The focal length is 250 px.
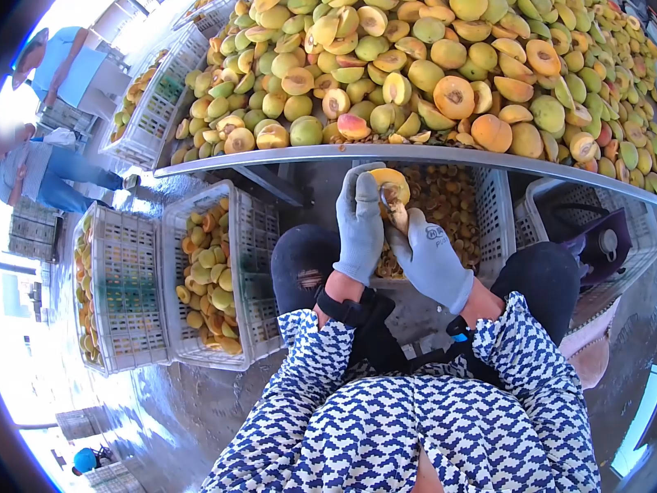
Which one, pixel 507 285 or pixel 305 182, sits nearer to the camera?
pixel 507 285

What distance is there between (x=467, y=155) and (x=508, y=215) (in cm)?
21.0

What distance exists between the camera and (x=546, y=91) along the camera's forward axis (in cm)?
26.0

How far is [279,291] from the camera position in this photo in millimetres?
381

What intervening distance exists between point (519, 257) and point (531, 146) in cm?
17.6

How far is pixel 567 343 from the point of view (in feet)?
1.133

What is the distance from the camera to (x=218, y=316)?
71.7cm

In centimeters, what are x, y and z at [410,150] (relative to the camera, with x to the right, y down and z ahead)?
(11.7, -14.0, 33.7)

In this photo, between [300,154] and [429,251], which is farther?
[300,154]

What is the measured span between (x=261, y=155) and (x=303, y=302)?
260 millimetres

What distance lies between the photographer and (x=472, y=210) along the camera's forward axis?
65.4 cm

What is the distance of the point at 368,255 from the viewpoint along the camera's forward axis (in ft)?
0.927

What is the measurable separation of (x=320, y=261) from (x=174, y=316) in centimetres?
62.8

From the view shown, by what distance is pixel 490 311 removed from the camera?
0.231 metres

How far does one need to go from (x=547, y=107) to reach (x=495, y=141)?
0.127 m

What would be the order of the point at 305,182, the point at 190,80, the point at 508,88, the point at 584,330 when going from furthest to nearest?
1. the point at 305,182
2. the point at 190,80
3. the point at 584,330
4. the point at 508,88

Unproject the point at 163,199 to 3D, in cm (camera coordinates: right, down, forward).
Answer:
(-88.8, -24.0, 111.8)

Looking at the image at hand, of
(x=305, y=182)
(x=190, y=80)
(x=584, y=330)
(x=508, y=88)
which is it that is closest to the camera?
(x=508, y=88)

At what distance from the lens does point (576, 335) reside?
330 mm

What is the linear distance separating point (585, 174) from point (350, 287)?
17.71 inches

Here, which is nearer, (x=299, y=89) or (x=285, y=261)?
(x=285, y=261)

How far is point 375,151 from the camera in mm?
354

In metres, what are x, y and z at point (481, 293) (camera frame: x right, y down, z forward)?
(0.170, 0.054, 0.243)
